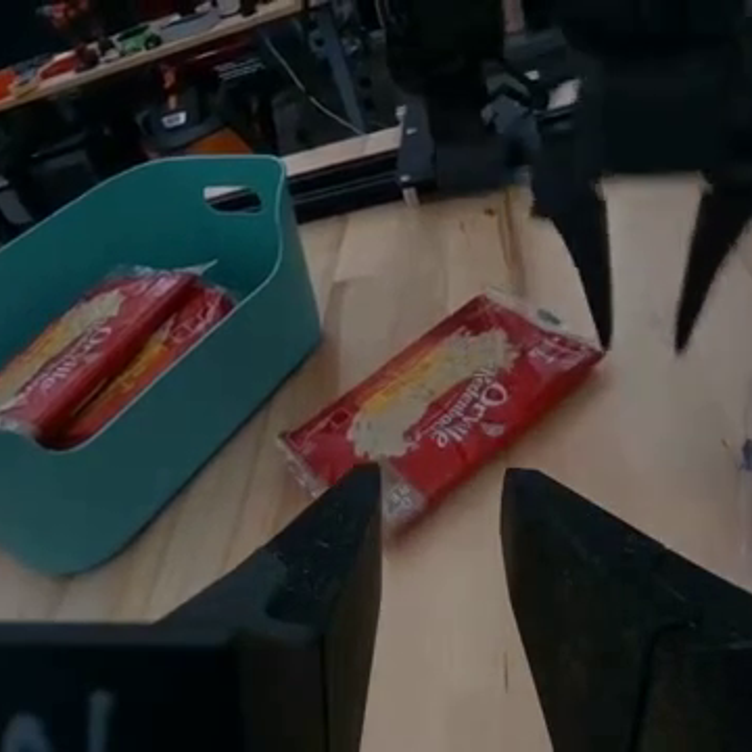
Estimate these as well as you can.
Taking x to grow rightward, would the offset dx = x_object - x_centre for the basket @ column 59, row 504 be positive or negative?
negative

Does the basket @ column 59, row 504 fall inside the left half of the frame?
yes

